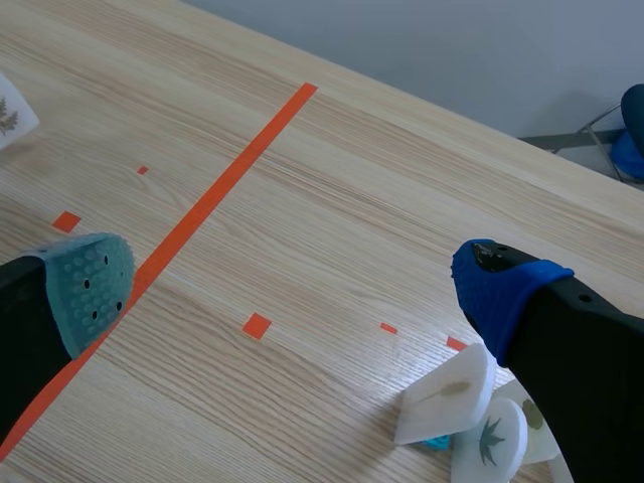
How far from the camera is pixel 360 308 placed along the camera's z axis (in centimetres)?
37.4

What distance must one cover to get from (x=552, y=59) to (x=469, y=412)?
1.347 m

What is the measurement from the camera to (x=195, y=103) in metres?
0.488

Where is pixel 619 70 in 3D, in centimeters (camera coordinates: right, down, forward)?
(96.1, -55.9, 128.1)

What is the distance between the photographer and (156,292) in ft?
1.167

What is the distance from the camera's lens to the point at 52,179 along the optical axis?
1.324 ft

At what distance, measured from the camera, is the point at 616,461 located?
0.066m

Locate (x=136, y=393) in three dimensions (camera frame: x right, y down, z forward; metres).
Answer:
(-0.153, 0.123, 0.310)

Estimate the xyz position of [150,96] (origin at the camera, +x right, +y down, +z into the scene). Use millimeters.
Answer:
(-221, -179, 485)

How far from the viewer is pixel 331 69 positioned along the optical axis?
0.558m

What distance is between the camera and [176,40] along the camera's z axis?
54.8 centimetres

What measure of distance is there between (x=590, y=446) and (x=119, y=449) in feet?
1.052

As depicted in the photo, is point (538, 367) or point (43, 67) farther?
point (43, 67)

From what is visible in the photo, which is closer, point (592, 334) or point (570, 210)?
point (592, 334)

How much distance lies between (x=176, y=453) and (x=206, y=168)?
281 millimetres

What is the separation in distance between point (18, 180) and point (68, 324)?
41.3cm

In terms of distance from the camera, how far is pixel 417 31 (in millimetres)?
1054

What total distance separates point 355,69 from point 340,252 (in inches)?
34.68

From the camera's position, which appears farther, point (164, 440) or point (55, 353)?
point (164, 440)

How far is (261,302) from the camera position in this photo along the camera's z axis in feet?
1.195

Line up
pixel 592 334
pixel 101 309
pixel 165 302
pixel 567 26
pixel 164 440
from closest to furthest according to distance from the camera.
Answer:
pixel 592 334 → pixel 101 309 → pixel 164 440 → pixel 165 302 → pixel 567 26

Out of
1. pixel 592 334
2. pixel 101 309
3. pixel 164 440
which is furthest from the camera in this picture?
pixel 164 440

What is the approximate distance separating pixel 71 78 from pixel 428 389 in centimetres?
53.7
